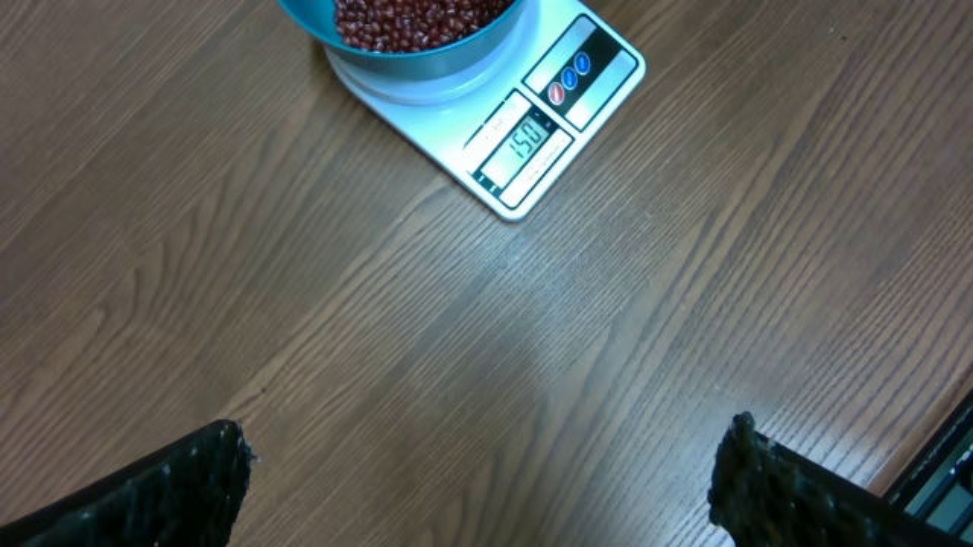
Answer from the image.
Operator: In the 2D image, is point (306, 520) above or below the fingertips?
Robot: below
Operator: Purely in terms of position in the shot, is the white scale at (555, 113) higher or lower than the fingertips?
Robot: higher
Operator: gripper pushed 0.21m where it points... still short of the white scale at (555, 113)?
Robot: yes
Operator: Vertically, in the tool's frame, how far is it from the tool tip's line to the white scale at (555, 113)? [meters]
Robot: up 0.022
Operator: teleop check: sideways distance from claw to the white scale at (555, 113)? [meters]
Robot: right 0.046
